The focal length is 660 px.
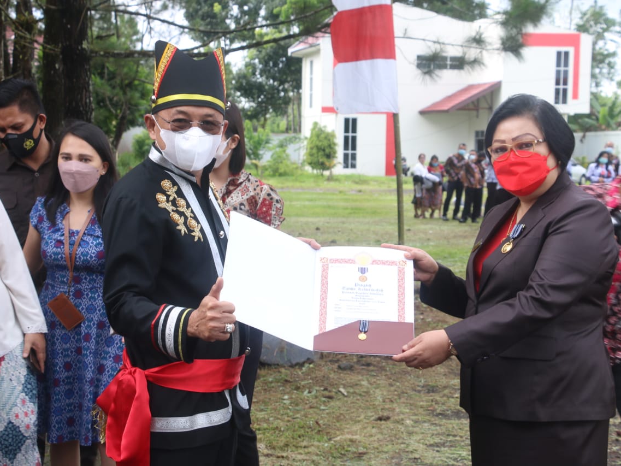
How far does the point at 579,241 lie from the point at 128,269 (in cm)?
144

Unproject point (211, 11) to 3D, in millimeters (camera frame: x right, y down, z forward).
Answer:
(-3786, -8448, 25179)

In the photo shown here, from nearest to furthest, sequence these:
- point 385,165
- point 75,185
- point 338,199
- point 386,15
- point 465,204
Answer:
point 75,185 → point 386,15 → point 465,204 → point 338,199 → point 385,165

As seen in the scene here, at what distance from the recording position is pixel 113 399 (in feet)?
7.30

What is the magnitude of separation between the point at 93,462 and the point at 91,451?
0.30 feet

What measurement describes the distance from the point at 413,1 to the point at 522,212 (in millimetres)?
5383

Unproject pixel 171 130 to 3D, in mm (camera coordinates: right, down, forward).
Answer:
(-472, -348, 2251)

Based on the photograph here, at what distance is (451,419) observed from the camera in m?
4.63

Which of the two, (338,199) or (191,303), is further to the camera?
(338,199)

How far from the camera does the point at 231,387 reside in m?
2.30

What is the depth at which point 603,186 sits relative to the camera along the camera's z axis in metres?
3.22

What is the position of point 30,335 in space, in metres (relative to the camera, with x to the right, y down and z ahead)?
(-1.31, 0.48, 3.11)

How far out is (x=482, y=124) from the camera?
1300 inches

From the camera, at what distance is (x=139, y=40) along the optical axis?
8.53 m

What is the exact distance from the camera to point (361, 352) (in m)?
2.29

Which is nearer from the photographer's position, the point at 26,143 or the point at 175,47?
the point at 175,47

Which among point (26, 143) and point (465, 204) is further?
point (465, 204)

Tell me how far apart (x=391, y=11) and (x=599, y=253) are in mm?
4982

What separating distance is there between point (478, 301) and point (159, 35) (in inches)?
267

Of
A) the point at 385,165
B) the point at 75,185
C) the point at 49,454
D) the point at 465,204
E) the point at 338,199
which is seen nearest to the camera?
the point at 75,185

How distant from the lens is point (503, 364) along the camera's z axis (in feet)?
7.36

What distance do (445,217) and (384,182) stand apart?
12549mm

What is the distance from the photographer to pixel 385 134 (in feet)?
106
